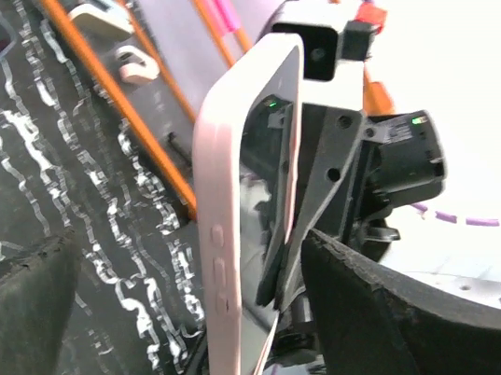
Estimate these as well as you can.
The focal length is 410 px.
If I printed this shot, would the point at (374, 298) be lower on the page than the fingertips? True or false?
True
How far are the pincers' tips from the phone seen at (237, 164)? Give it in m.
0.058
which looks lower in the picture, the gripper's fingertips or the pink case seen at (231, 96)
The gripper's fingertips
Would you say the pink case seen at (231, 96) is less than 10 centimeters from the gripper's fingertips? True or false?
True
